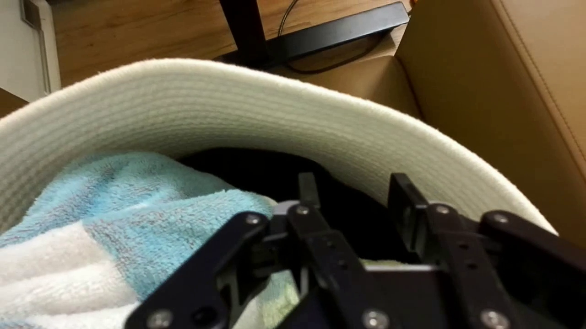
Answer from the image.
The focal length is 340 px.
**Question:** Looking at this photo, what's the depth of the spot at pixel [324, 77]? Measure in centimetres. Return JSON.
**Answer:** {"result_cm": 58.5}

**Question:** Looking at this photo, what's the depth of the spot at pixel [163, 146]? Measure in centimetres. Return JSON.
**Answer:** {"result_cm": 29.6}

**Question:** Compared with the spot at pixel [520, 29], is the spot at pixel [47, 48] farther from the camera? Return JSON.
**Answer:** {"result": true}

